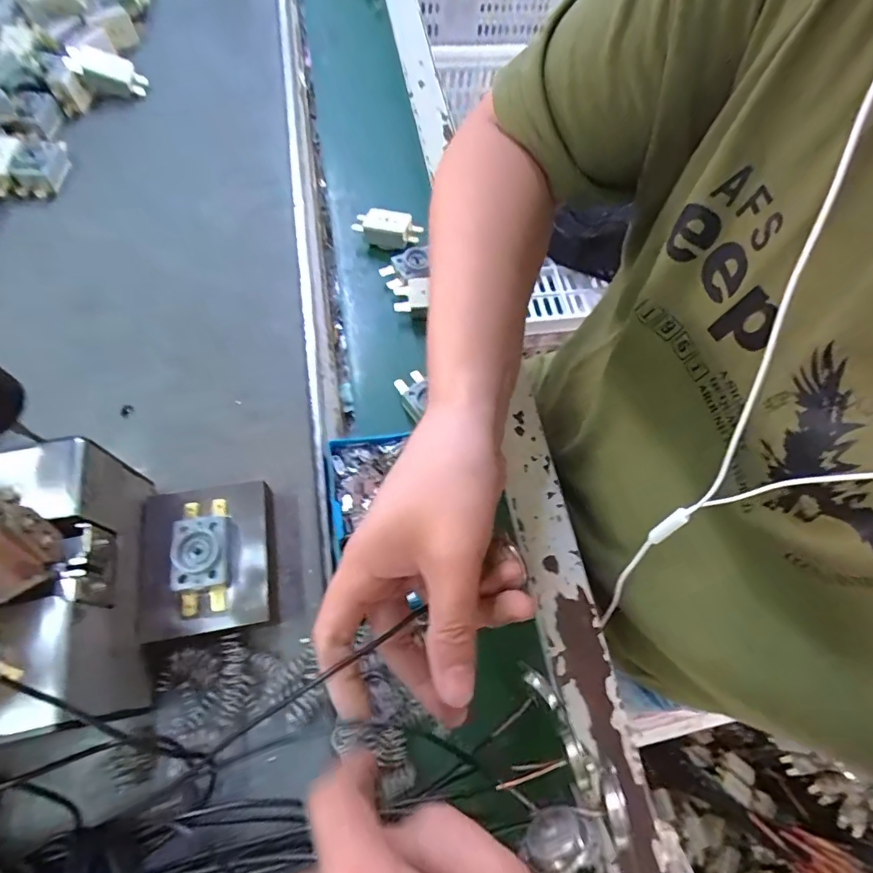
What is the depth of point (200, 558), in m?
0.26
